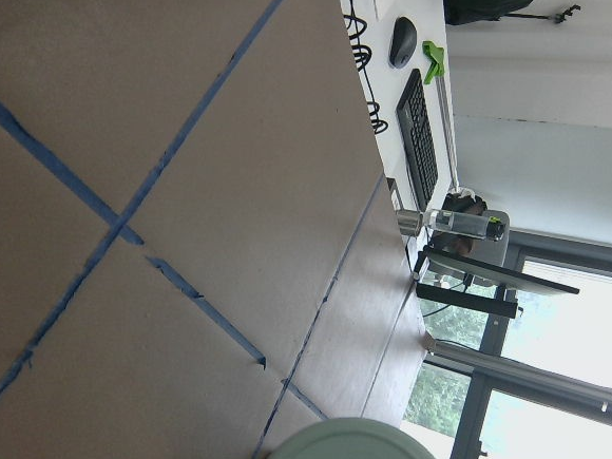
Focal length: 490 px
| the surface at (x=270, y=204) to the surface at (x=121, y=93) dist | 23.2 cm |
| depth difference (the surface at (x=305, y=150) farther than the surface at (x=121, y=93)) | 24.9 cm |
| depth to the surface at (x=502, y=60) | 240.2 cm |
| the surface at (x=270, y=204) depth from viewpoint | 55.9 cm |
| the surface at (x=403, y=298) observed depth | 114.0 cm |
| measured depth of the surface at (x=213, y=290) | 49.5 cm |
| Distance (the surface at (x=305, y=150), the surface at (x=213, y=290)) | 21.5 cm |
